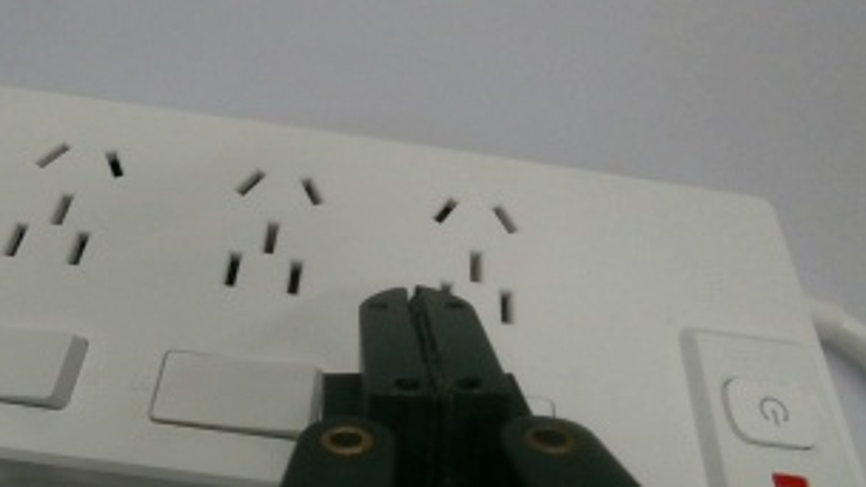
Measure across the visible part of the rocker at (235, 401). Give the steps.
Actual size ≈ 1.3 cm
Edge pixels: (232, 432), (241, 361)
Size in pixels = √((241 - 232)² + (432 - 361)²) = 72 px
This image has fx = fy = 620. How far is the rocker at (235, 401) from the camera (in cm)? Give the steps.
Depth = focal length · actual size / size in pixels = 620 · 1.3 / 72 = 11.2 cm
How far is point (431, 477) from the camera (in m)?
0.081
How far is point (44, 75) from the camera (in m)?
0.184
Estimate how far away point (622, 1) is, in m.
0.234
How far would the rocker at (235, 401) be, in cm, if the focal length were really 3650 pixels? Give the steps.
Depth = focal length · actual size / size in pixels = 3650 · 1.3 / 72 = 65.9 cm
